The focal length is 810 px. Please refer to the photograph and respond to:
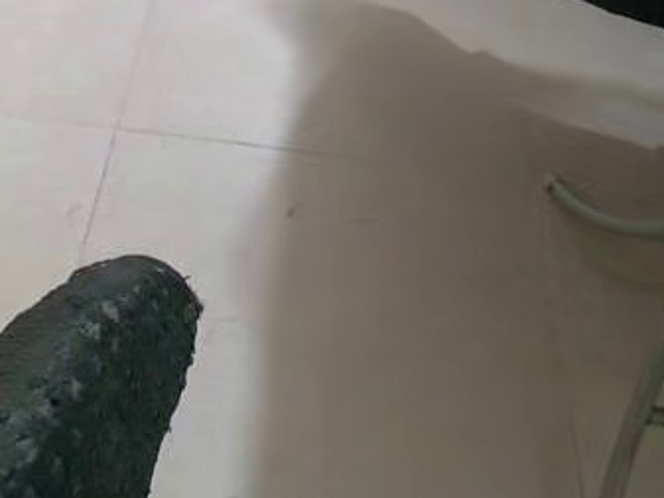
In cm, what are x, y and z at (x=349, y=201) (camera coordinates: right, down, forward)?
(2.0, -5.5, 94.3)

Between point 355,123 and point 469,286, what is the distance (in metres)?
0.262

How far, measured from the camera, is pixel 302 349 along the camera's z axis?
0.835 metres

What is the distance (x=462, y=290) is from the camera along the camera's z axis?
90.1cm

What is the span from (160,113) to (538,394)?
0.549 m

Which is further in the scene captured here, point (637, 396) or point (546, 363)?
point (546, 363)

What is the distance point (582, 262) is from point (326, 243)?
1.028ft

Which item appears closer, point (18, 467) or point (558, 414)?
point (18, 467)

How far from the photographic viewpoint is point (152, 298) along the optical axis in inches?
3.53

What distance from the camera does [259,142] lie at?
38.10 inches

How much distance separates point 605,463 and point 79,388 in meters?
0.840

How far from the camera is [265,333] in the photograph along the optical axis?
838 mm

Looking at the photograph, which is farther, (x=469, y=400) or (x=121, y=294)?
(x=469, y=400)

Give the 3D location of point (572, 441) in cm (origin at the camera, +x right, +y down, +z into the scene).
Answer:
(25.1, 20.2, 82.8)

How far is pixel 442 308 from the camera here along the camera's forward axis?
888 mm

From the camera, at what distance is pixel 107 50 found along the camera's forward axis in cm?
101.7

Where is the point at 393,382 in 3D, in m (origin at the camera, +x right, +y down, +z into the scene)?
(0.063, 0.140, 0.834)

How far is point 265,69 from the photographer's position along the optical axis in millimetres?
1038

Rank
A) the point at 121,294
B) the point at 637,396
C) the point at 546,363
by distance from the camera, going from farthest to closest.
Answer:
the point at 546,363, the point at 637,396, the point at 121,294

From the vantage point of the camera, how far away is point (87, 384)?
0.242 feet

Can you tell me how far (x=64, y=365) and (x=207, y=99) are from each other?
952 millimetres

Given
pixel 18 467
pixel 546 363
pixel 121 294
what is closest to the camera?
pixel 18 467

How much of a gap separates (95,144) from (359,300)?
0.355m
